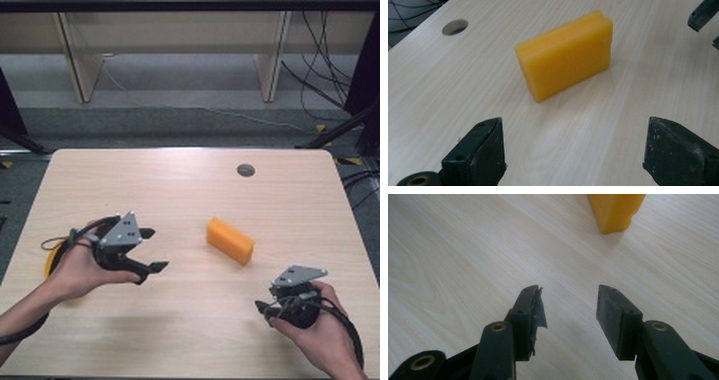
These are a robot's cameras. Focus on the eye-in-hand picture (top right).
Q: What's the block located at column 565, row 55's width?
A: 0.071 meters
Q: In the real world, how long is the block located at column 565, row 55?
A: 0.108 meters
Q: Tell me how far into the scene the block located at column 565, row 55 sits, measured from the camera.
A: 0.244 meters
